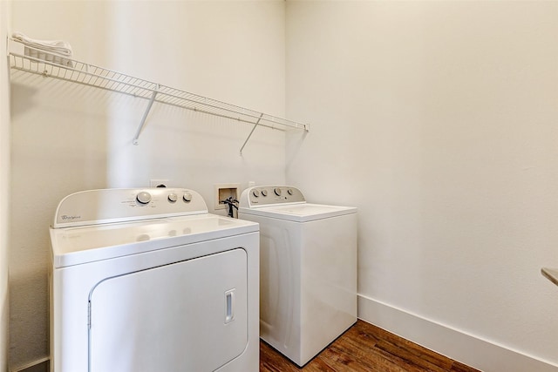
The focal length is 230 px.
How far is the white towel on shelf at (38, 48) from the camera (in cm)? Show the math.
Opposite edges: (12, 40), (72, 51)
True span ≈ 23.8 cm
Span in pixels = √((72 − 12)² + (51 − 40)²) = 61 px
Distance from the camera = focal length × true span ÷ span in pixels = 230 × 23.8 ÷ 61 = 89.7 cm
